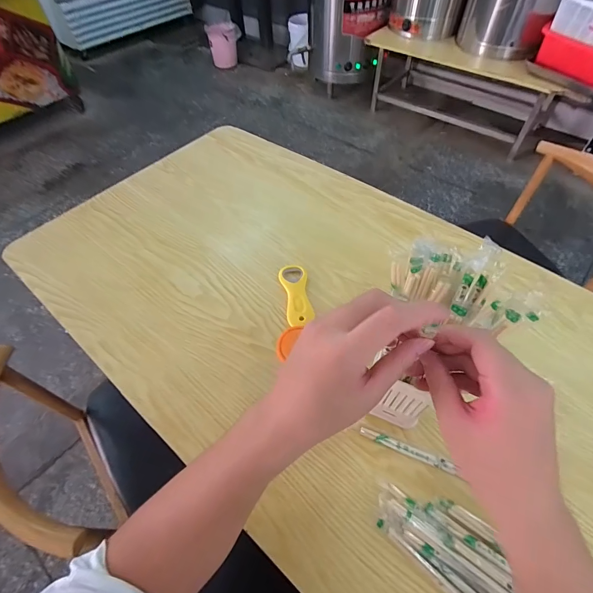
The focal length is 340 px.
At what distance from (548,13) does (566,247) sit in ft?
3.306

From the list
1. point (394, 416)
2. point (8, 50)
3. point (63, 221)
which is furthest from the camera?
point (8, 50)

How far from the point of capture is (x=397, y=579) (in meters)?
0.360

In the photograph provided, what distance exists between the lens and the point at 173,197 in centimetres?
70.7

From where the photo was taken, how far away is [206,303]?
0.558m

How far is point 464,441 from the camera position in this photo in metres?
0.240

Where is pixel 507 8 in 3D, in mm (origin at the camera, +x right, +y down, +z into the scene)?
(970, -1326, 1583)

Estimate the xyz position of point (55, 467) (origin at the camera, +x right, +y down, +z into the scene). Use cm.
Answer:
(-78.3, 55.4, 111.7)

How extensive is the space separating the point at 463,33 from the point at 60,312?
7.200 feet

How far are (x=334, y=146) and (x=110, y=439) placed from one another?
71.50 inches

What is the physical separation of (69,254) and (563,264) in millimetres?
1783

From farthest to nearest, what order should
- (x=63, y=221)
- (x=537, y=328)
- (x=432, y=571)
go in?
(x=63, y=221) → (x=537, y=328) → (x=432, y=571)

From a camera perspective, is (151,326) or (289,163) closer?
(151,326)

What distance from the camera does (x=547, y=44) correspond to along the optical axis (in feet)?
5.017

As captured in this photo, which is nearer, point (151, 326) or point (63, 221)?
point (151, 326)

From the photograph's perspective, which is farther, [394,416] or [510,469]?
[394,416]

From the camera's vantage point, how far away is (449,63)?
183.5cm

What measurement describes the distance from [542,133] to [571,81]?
0.511 m

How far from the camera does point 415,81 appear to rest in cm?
227.0

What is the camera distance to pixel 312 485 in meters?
0.413

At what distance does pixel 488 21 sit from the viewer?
165.2 centimetres

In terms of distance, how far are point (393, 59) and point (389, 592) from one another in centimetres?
263.3

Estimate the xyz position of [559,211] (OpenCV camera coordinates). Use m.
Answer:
(1.219, -0.392, 1.593)
